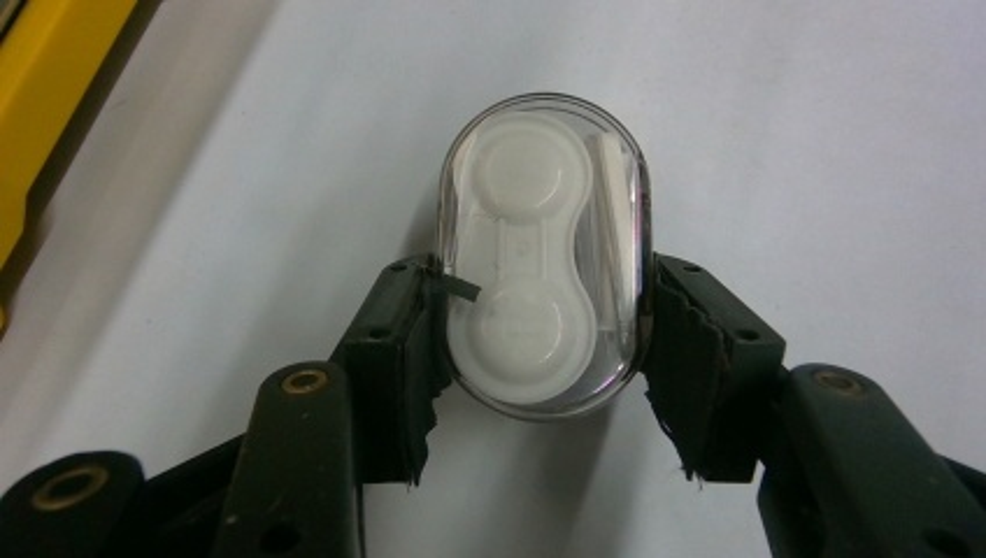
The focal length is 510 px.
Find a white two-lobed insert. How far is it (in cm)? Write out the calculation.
Position in the image: (522, 331)
Edges: (522, 112), (522, 403)
Apparent span = 403 - 112 = 291 px
Real span ≈ 5.0 cm
Distance = focal length · real span / apparent span = 510 · 5.0 / 291 = 8.8 cm
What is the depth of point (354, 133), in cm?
13.8
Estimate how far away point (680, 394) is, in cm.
8.2
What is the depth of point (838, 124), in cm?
13.2
